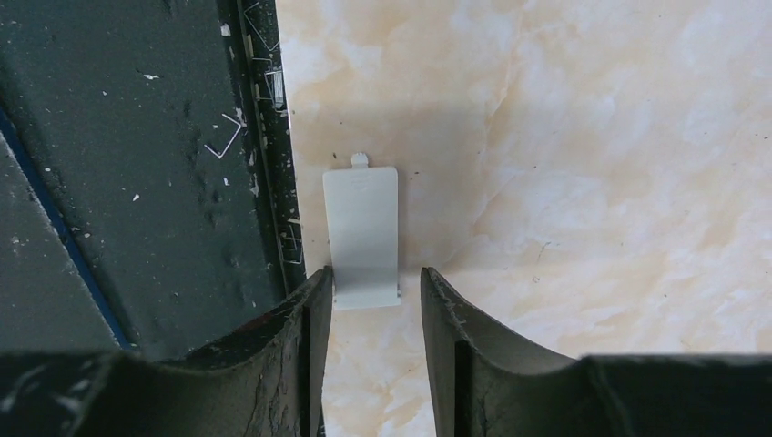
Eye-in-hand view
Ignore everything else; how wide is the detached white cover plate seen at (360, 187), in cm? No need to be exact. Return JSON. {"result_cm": 2}
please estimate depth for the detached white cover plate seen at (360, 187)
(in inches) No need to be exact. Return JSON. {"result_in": 5}
